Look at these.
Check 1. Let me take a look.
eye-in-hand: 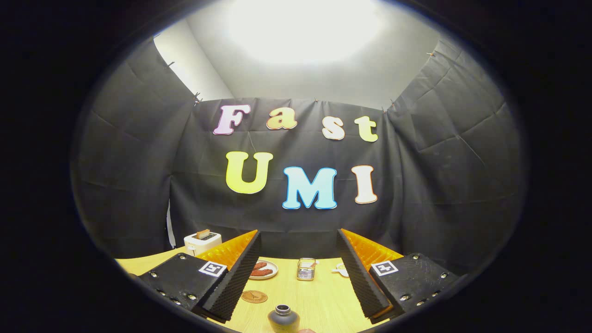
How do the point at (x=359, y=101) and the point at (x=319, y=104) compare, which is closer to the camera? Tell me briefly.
the point at (x=319, y=104)
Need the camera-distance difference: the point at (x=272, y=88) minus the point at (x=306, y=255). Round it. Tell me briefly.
Something like 141 cm.
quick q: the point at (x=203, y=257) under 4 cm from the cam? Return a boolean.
False
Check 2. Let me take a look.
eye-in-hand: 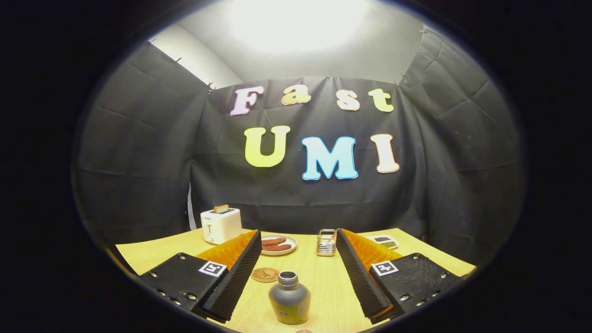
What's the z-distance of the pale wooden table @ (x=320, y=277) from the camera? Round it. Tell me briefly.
Roughly 34 cm.
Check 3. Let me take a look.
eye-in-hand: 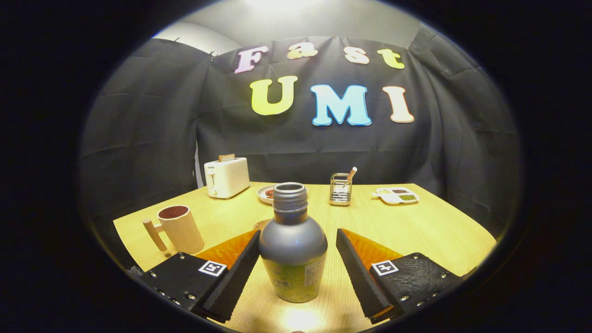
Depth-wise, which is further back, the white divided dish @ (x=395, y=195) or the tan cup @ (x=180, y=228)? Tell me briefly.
The white divided dish.
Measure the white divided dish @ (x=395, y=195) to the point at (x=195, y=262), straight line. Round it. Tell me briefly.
Close to 58 cm.
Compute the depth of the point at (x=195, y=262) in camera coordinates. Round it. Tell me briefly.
Maybe 6 cm.
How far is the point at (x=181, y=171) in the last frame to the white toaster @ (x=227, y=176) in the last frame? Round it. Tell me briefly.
~67 cm
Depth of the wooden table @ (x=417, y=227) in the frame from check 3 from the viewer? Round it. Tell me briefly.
About 28 cm from the camera.
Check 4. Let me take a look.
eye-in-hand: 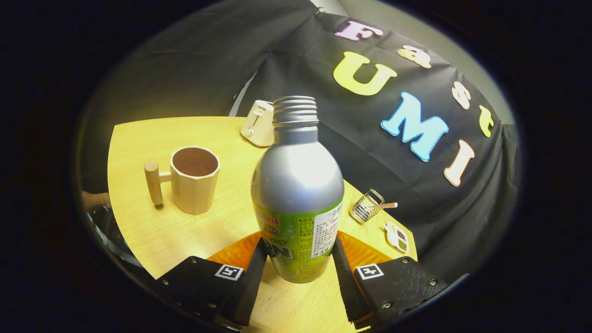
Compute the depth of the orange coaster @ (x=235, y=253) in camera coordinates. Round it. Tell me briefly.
Close to 9 cm.
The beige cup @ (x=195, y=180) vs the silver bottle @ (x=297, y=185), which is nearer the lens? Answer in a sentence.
The silver bottle is closer.
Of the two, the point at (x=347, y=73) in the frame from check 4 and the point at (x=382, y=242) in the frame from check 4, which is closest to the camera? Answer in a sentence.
The point at (x=382, y=242) in the frame from check 4 is closer to the camera.
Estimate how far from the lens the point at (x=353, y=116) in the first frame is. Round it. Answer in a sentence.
I'd estimate 111 cm.
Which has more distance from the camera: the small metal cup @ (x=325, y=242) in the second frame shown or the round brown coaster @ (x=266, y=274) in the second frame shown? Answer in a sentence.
The small metal cup is the more distant one.
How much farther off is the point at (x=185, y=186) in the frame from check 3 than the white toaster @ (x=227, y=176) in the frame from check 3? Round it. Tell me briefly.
Around 36 cm deeper.
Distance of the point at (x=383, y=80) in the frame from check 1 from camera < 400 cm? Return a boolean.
True
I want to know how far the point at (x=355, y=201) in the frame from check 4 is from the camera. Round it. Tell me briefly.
Maybe 56 cm.
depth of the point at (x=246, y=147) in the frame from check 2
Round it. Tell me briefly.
Looks like 97 cm.
